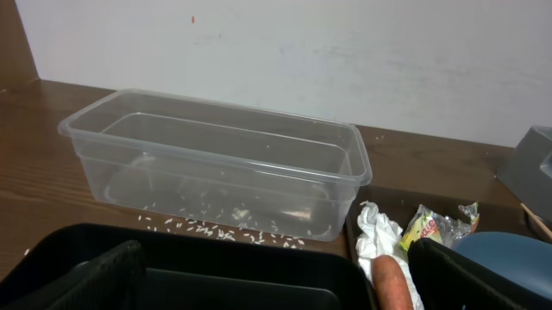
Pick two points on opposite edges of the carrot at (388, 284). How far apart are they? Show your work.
Physical size: about 2.8 cm
Edge pixels: (375, 288), (405, 280)
Size in pixels = sqrt((405 - 375)^2 + (288 - 280)^2) = 31 px
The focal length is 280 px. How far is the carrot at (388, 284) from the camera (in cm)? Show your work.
Depth = focal length * physical size / size in pixels = 280 * 2.8 / 31 = 25.3 cm
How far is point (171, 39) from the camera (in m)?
0.56
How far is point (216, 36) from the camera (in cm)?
54.8
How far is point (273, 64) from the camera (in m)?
0.57
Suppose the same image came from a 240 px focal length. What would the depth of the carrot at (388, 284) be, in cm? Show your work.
Depth = focal length * physical size / size in pixels = 240 * 2.8 / 31 = 21.7 cm
